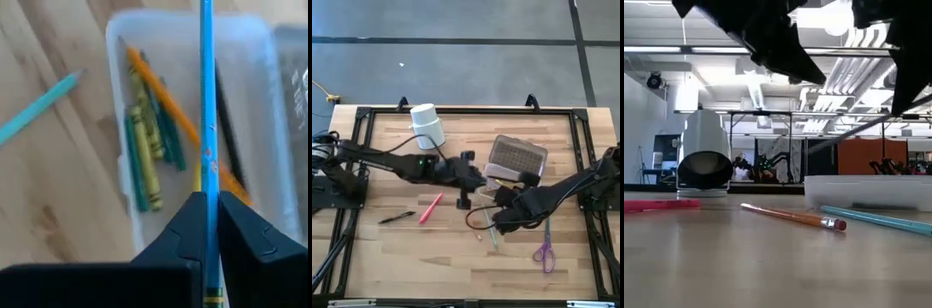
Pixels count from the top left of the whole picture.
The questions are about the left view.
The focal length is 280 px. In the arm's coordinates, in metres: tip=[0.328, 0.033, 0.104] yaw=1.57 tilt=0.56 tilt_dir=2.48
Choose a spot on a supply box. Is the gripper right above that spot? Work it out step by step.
Supply box: pixel (247, 51)
Going straight down, the gripper lands at: (142, 189)
Gap right in the image ≈ 0.099 m
Gap up in the image ≈ 0.127 m
Image right, in the arm's axes = (cos(yaw), sin(yaw)) = (cos(1.57), sin(1.57)) = (0.001, 1.000)
Image up, in the arm's axes = (-sin(yaw), cos(yaw)) = (-1.000, 0.001)
Move = gap right × image right + gap up × image up = 0.099 × (0.001, 1.000) + 0.127 × (-1.000, 0.001) = (-0.127, 0.099) m
New position = tip + move = (0.328, 0.033) + (-0.127, 0.099) = (0.201, 0.132) m
Length of the move = √((-0.127)² + 0.099²) = 0.161 m
Lined up (within 0.02 m)? 0.161 ≥ 0.02, so no
